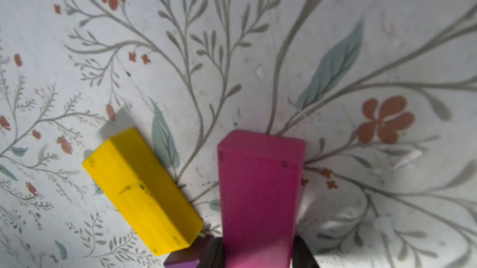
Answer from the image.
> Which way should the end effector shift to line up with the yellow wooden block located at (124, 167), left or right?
For the yellow wooden block located at (124, 167), it's left.
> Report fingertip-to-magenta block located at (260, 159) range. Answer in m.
I estimate 0.050 m.
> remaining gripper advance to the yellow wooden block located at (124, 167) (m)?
Roughly 0.012 m.
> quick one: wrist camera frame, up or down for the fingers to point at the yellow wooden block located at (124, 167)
It has to go up to point at the yellow wooden block located at (124, 167).
